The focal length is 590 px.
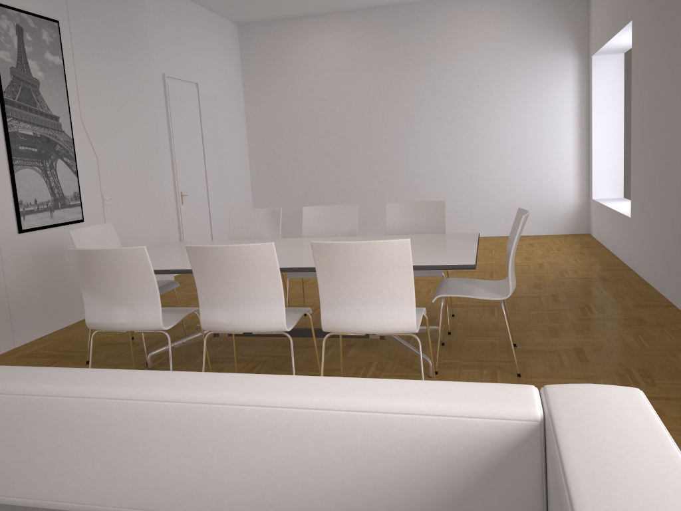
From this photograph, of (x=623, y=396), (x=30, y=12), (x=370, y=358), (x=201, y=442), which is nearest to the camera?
(x=623, y=396)

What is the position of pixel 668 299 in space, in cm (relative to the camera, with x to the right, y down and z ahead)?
(267, 46, 481)

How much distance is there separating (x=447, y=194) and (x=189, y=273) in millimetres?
6104

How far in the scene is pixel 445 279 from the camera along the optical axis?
12.7 feet

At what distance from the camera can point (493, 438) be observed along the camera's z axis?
1.03 meters

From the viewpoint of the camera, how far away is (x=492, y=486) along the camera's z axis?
3.37 feet

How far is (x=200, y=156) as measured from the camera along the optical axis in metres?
7.97

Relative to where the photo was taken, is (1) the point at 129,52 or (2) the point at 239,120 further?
(2) the point at 239,120

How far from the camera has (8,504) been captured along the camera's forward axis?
1.30 metres

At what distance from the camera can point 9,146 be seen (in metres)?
4.61

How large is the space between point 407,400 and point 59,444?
746 millimetres

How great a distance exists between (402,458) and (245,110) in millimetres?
8972

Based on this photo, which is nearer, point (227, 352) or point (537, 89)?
point (227, 352)

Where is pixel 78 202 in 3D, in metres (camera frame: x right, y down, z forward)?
(-2.38, -0.37, 5.34)

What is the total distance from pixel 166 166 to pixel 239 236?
8.58 feet

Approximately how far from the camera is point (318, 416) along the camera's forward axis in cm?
112

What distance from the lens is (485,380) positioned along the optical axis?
133 inches

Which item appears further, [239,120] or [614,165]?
[239,120]

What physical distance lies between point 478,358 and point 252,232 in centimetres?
224

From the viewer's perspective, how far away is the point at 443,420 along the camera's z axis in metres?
1.06

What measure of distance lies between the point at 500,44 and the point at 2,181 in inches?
263

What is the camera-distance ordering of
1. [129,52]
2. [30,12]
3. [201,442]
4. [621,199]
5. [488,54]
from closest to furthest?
[201,442] → [30,12] → [129,52] → [621,199] → [488,54]

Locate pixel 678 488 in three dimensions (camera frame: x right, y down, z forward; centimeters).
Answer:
(44, 32, 77)
